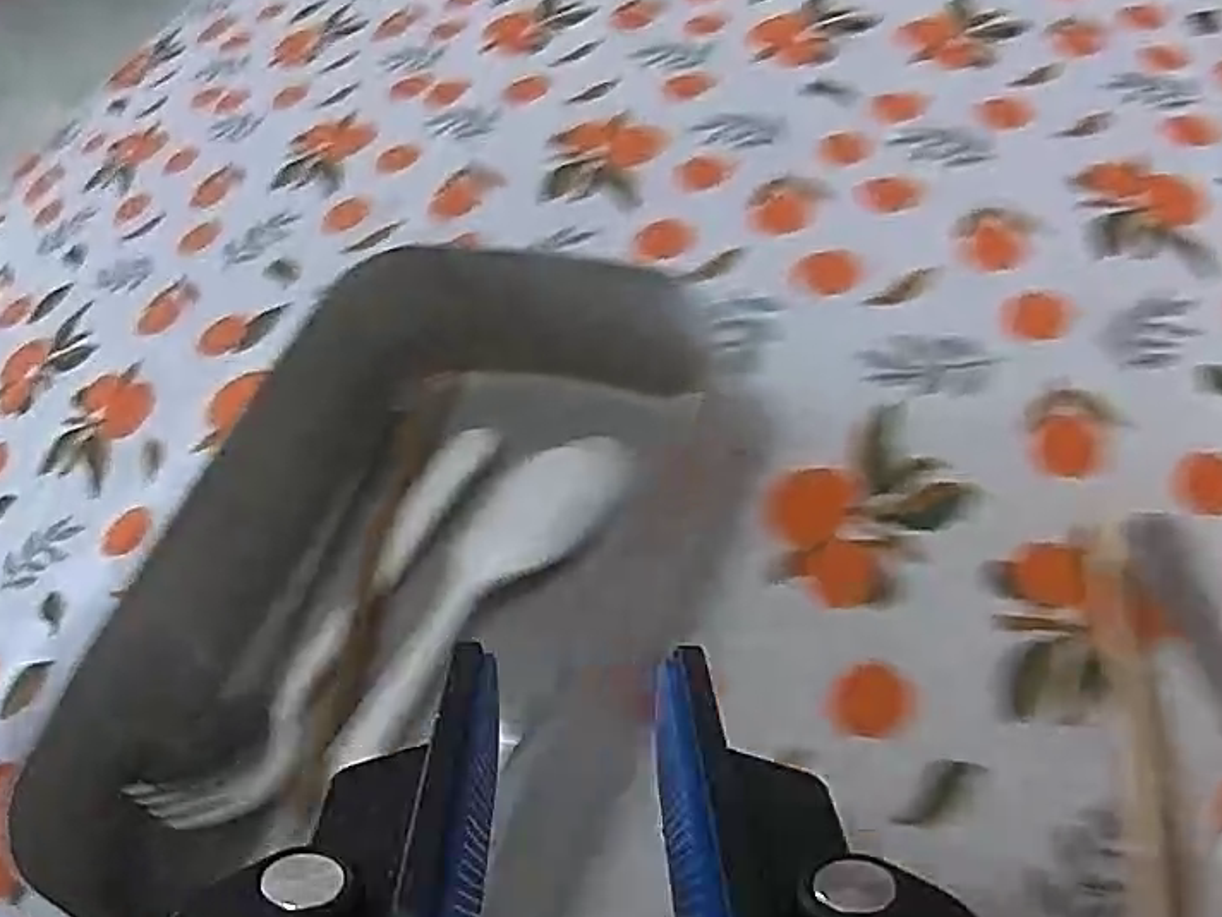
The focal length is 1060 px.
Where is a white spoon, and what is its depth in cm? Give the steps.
Position in the image: (548, 507)
Endpoints: (342, 729), (607, 439)
Apparent span = sqrt((607 - 342)^2 + (729 - 439)^2) = 393 px
True span ≈ 11.1 cm
Depth = focal length * true span / apparent span = 1060 * 11.1 / 393 = 29.9 cm
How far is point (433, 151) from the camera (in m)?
0.447
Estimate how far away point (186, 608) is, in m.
0.272
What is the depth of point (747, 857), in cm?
8.6
